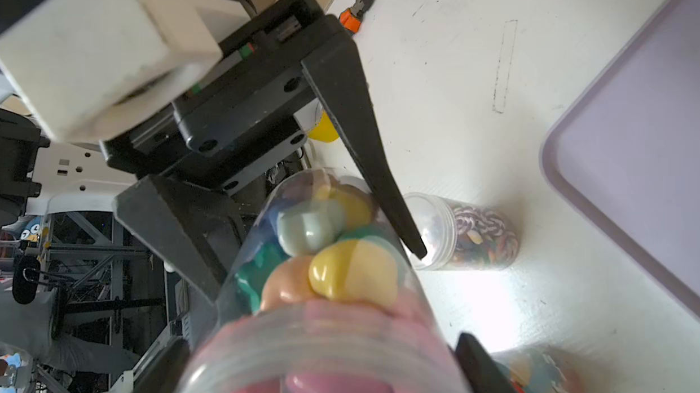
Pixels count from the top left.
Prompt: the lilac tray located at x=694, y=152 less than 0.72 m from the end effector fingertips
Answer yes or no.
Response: yes

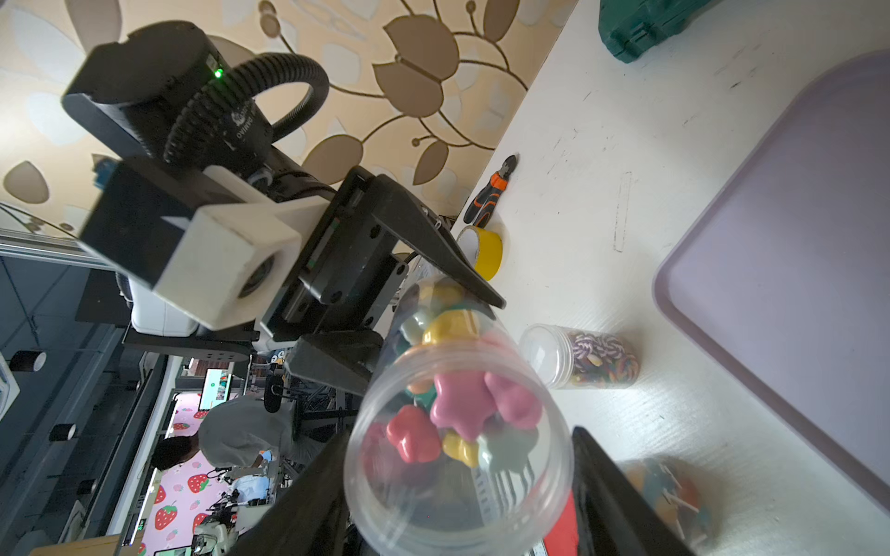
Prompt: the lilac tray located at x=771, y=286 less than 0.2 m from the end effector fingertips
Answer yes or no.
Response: no

